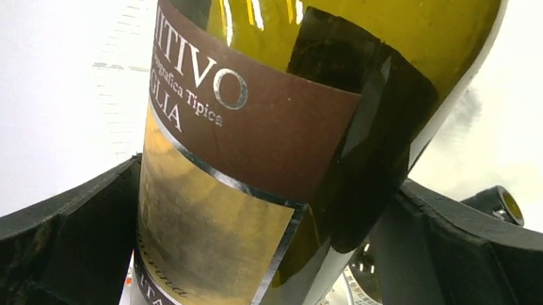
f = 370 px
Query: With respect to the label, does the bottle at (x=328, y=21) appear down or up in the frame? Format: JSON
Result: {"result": "up"}
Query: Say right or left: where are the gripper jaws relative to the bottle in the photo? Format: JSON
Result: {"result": "left"}
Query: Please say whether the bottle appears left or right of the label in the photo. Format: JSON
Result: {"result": "right"}
